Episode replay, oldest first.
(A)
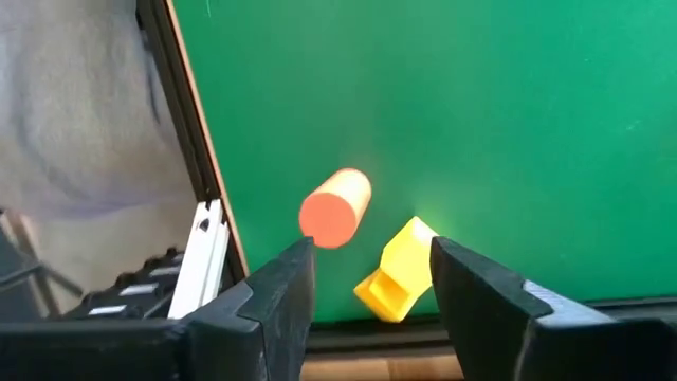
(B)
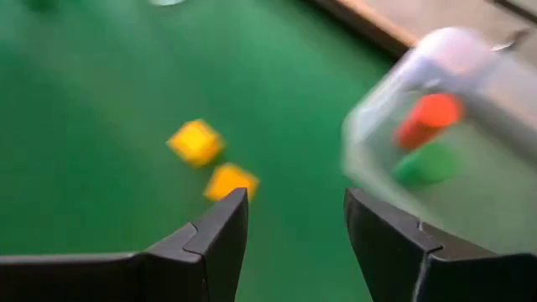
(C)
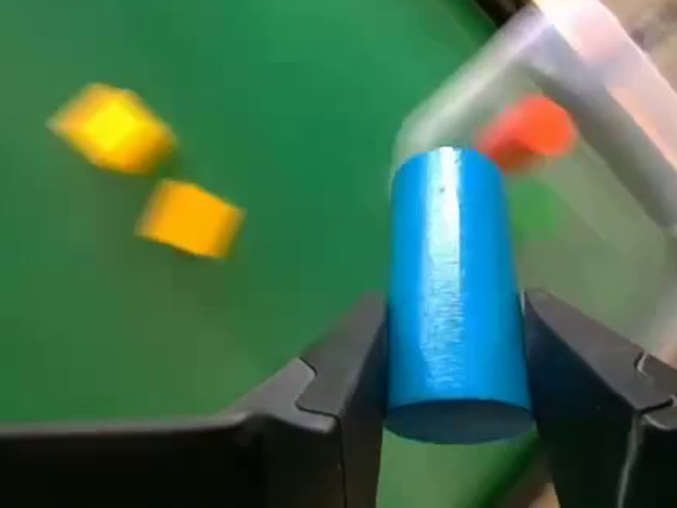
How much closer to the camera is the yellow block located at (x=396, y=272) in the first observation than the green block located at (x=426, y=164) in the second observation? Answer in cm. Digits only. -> 4.8
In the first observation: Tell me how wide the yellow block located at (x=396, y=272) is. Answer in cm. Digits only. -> 3.6
